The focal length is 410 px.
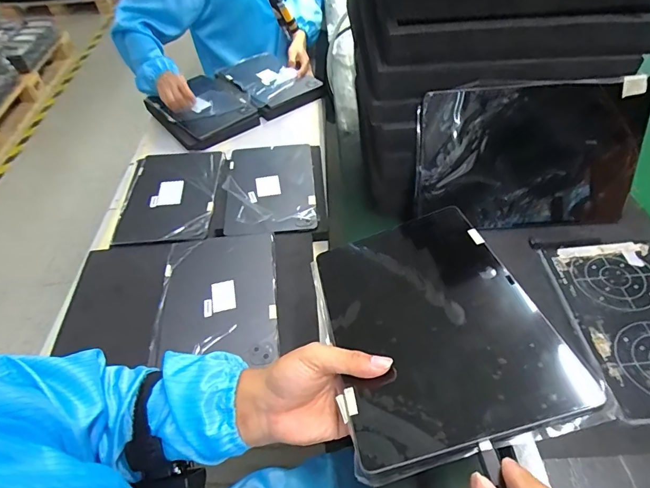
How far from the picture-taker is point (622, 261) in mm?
480

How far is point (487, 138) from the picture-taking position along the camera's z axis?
19.60 inches

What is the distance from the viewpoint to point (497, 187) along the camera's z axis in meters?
0.524

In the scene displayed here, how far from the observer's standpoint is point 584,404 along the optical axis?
10.27 inches

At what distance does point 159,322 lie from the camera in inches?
22.27

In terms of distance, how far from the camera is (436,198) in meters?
0.532

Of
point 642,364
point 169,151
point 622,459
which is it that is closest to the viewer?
point 622,459

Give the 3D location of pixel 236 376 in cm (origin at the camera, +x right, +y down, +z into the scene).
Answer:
(-8.1, 12.1, 36.3)

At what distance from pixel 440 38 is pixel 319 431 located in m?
0.421

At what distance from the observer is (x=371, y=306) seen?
38.4 centimetres

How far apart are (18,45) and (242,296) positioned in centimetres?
186.5

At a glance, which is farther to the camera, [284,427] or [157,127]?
[157,127]

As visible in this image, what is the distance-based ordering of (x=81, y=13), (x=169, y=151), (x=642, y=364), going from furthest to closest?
(x=81, y=13)
(x=169, y=151)
(x=642, y=364)

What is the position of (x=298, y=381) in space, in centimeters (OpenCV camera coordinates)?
(-2.1, 11.2, 32.1)

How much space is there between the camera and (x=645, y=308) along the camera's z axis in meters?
0.437

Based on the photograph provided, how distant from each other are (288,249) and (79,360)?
379 millimetres

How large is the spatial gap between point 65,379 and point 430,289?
337 millimetres

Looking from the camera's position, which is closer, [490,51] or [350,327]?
[350,327]

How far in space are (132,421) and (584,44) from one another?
60.3 centimetres

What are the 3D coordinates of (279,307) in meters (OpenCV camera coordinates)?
(-0.069, 0.096, 0.606)

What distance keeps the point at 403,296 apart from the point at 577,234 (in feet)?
0.917

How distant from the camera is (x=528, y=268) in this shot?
482mm

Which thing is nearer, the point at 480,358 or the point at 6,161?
the point at 480,358
